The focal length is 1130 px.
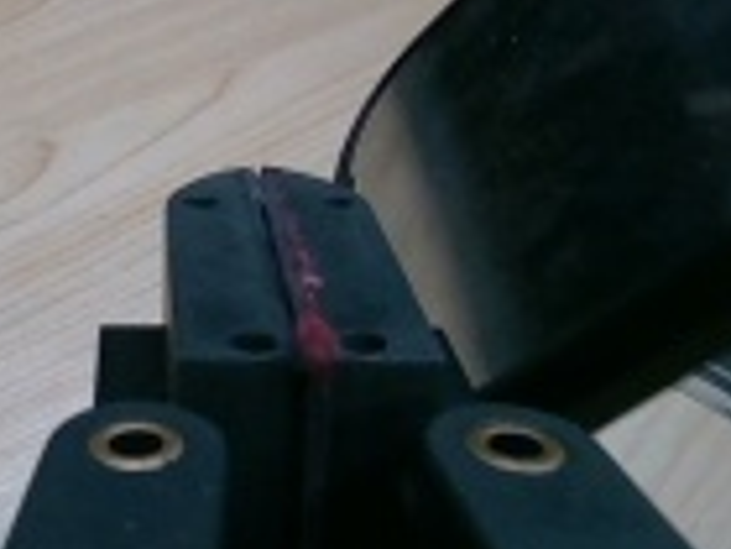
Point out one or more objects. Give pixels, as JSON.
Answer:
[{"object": "lid", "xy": [712, 7]}]

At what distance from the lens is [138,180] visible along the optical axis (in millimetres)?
277

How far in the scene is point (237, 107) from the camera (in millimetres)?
310

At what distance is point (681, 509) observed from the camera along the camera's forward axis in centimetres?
25.0

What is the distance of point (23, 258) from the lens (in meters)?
0.247

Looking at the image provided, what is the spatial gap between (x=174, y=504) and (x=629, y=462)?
0.663 feet

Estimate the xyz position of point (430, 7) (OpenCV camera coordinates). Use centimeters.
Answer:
(2.0, -8.8, 37.8)

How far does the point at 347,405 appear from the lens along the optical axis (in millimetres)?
82

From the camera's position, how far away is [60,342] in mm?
233

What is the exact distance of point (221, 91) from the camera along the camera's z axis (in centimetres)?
31.3

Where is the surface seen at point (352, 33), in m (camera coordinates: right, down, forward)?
(-0.005, -0.075, 0.354)

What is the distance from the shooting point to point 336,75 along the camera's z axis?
1.097ft

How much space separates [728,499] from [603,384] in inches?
7.03
